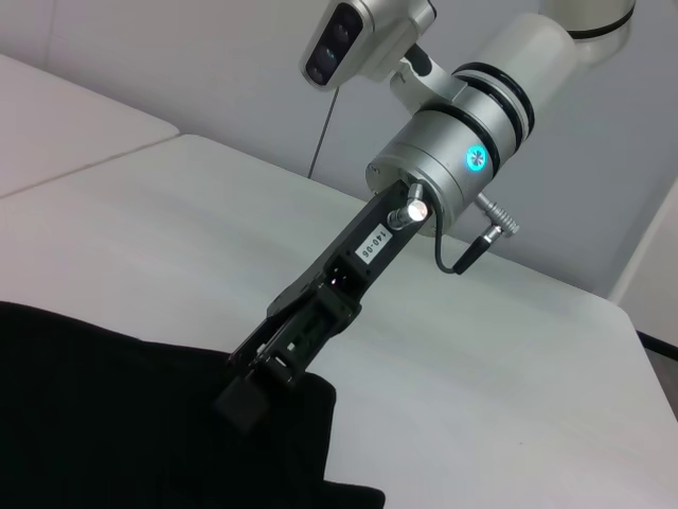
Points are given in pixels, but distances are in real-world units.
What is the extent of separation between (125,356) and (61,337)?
3.7 cm

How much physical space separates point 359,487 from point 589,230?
54.3cm

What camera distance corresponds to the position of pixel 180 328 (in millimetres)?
436

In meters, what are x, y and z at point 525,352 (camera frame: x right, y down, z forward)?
(0.172, 0.084, 0.576)

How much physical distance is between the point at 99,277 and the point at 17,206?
10.7cm

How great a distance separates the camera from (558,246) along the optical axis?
793mm

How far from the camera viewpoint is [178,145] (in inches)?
29.66

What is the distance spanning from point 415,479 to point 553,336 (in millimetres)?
303

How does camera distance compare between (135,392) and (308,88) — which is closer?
(135,392)

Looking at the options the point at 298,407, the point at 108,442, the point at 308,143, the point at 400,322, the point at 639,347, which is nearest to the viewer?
the point at 108,442

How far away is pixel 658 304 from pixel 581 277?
6.657 feet

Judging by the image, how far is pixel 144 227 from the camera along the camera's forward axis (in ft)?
1.789

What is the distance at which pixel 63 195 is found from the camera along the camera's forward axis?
547 mm

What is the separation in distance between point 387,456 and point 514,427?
121mm

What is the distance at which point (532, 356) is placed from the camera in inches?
22.57

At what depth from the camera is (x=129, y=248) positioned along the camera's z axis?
0.506 metres

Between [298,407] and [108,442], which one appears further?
[298,407]

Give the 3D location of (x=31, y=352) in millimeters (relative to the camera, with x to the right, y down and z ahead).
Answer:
(-163, 51, 352)

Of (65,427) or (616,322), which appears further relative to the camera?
(616,322)

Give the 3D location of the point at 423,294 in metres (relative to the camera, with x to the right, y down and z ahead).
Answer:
(0.087, 0.035, 0.618)

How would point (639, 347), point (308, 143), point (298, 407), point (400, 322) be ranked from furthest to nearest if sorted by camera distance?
point (308, 143) > point (639, 347) > point (400, 322) > point (298, 407)

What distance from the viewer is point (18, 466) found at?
0.288 meters

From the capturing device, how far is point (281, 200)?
71.0cm
